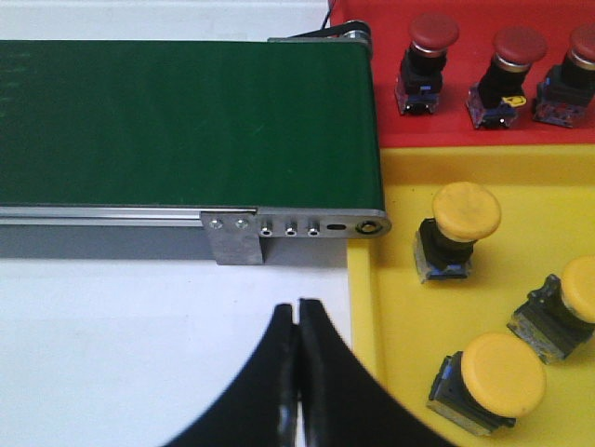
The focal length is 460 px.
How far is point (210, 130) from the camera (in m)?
0.303
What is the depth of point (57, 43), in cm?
34.7
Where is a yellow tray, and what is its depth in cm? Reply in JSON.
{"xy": [410, 323], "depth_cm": 30.4}
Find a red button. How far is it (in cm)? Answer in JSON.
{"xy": [519, 46], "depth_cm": 33.2}
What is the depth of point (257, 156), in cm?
29.1
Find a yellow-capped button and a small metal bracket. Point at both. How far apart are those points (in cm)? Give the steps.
Yellow-capped button: at (503, 372), depth ≈ 21.5 cm
Small metal bracket: at (232, 232), depth ≈ 28.7 cm
Difference in the image plane ≈ 14.9 cm
Depth difference = 28.7 - 21.5 = 7.2 cm
Straight-line distance = sqrt(difference in the image plane^2 + depth difference^2) = sqrt(14.9^2 + 7.2^2) = 16.5 cm
